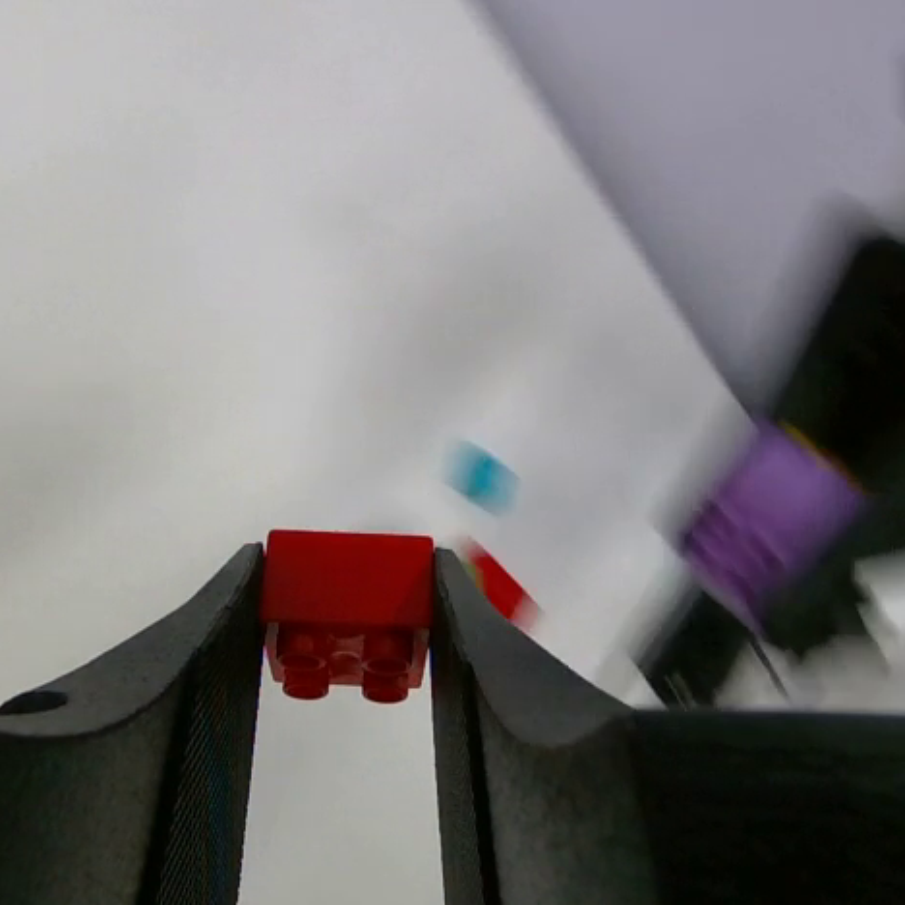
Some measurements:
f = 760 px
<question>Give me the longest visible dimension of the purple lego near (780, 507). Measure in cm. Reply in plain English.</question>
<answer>Physically, the purple lego near (780, 507) is about 5.8 centimetres in length.</answer>
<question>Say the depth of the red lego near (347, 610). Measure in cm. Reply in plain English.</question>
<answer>The estimated depth of the red lego near (347, 610) from the camera is 13.5 centimetres.</answer>
